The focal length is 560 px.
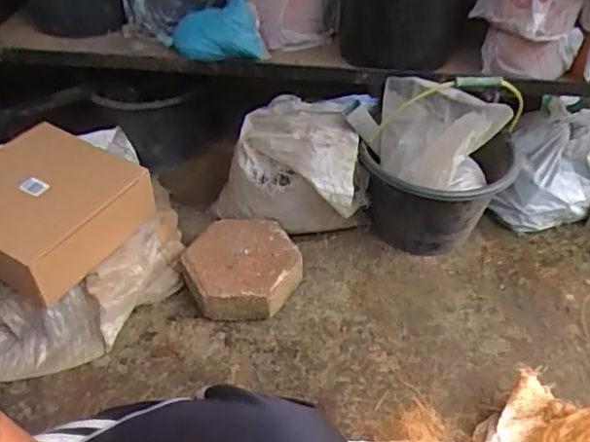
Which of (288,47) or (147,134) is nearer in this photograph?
(288,47)

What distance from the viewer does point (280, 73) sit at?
0.984 m

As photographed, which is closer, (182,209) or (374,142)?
(374,142)

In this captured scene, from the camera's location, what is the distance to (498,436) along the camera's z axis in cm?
80.9

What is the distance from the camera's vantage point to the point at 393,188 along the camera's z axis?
39.01 inches

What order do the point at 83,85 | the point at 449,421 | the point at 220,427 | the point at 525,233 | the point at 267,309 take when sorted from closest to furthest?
the point at 220,427, the point at 449,421, the point at 267,309, the point at 83,85, the point at 525,233

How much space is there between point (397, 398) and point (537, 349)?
276 millimetres

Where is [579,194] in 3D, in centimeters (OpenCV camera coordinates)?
(57.1, -5.4, 113.2)

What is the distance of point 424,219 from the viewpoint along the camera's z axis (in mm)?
1016

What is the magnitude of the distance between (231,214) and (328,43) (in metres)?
0.381

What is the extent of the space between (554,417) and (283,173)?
57.3 cm

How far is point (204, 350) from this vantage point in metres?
0.955

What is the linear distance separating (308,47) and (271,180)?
0.838 feet

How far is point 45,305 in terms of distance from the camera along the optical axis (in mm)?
895

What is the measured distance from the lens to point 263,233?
3.449 feet

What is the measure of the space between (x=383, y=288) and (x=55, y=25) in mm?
761

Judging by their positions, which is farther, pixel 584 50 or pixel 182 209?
pixel 182 209

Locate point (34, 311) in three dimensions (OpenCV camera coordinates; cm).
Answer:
(-41.8, 14.5, 90.7)

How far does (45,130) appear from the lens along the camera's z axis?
1025 mm

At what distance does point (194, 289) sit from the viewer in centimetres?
97.7

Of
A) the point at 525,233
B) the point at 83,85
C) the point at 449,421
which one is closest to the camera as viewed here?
the point at 449,421

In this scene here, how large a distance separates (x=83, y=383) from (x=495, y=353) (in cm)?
68.6

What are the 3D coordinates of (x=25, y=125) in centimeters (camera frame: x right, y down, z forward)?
(-50.4, -18.0, 105.7)
